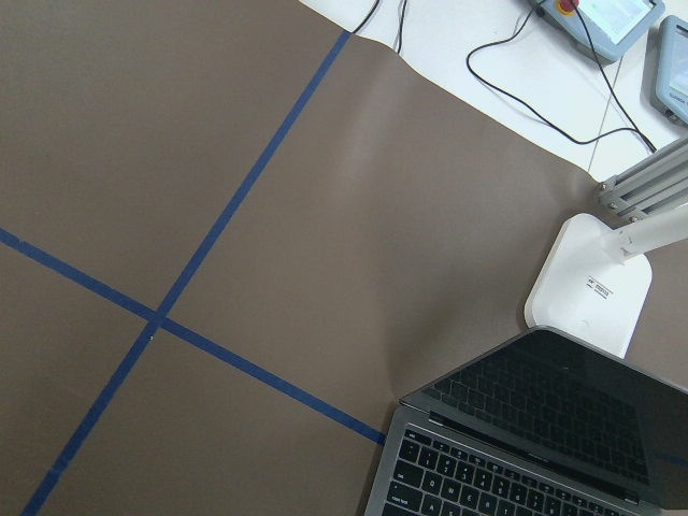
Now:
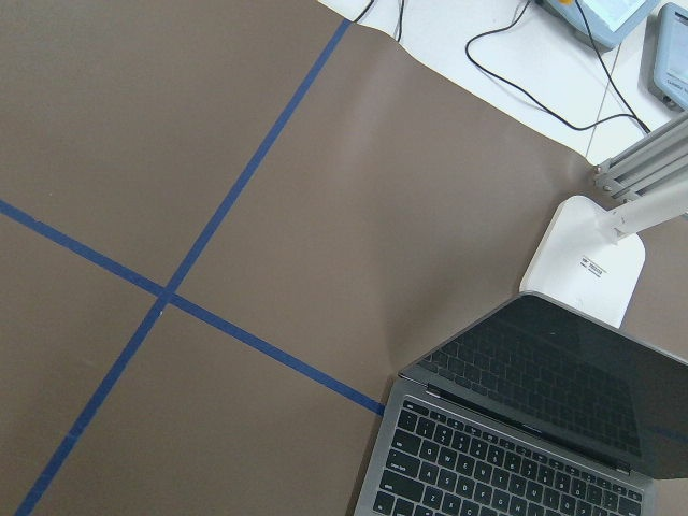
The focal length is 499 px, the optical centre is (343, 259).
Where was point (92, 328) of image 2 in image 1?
[79, 354]
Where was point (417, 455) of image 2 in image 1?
[419, 487]
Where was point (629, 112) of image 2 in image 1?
[631, 126]
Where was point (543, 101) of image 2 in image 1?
[545, 114]
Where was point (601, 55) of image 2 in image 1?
[603, 68]
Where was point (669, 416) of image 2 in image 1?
[683, 450]
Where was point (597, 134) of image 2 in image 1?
[599, 148]
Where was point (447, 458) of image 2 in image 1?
[451, 490]
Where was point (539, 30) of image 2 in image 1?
[540, 42]
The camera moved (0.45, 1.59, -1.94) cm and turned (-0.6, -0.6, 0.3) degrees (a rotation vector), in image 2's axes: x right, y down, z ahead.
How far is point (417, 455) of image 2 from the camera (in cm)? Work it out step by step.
Match in image 1: (419, 487)
Lens distortion: small
With the camera's turn undone = (419, 487) rotated by (0.6, 0.6, -0.3) degrees = (425, 481)
Parallax in y = 481 − 455 = 26 px
Pixels from centre = 481 − 259 = 222 px
Depth = (focal length × move down − pixels from centre × move ahead) ÷ parallax = (499 × 1.59 − 222 × (-1.94)) ÷ 26 = (793.41 − (-430.68)) ÷ 26 = 1224.09 ÷ 26 = 47.1 cm
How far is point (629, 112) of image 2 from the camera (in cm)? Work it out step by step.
Match in image 1: (631, 126)
Lens distortion: small
With the camera's turn undone = (631, 126) rotated by (0.6, 0.6, -0.3) degrees = (638, 118)
Parallax in x = 638 − 629 = 9 px, too small to triangulate
Estimated depth ≈ 84.5 cm
